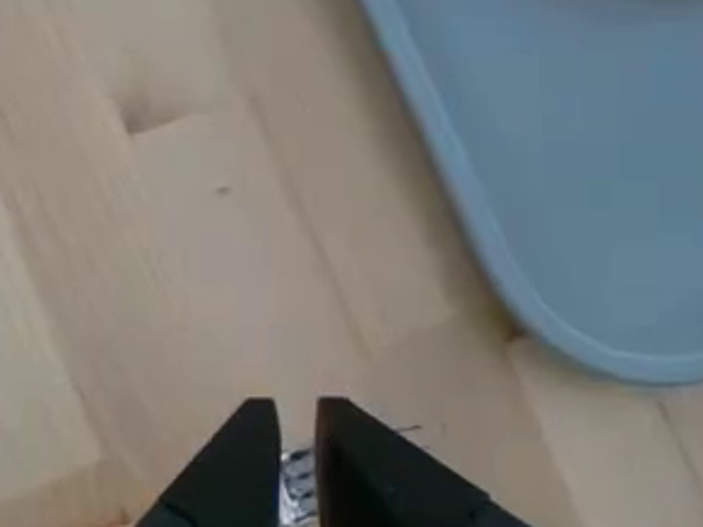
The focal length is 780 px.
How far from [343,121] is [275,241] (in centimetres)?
5.0

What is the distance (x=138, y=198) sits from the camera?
0.836ft

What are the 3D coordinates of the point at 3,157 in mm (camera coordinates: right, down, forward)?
(-114, -35, 244)

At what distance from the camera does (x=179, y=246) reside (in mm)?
256

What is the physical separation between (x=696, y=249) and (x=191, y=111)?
19.3cm

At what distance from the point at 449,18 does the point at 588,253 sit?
0.100 m

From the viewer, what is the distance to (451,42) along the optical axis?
0.298m

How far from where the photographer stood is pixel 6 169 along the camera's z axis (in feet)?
0.800

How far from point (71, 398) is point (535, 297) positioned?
154 mm

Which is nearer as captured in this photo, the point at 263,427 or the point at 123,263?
the point at 263,427

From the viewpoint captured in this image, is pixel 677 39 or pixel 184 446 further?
pixel 677 39

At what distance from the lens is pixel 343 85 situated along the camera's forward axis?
11.14 inches

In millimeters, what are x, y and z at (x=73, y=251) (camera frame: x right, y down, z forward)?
(-91, -4, 245)

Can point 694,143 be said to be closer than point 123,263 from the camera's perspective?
No

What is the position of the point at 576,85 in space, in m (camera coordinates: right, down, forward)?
(0.082, -0.066, 0.309)

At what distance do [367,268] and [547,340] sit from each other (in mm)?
63

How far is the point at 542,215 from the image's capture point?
29.5 cm

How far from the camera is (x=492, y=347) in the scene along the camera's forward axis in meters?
0.280

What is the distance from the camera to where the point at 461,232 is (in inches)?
11.22

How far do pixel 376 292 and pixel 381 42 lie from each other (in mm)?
85

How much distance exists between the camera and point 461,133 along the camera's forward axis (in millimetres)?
292

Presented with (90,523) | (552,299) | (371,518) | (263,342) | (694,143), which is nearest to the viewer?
(371,518)

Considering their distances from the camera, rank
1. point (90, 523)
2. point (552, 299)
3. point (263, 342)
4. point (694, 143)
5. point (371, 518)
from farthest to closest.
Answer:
1. point (694, 143)
2. point (552, 299)
3. point (263, 342)
4. point (90, 523)
5. point (371, 518)
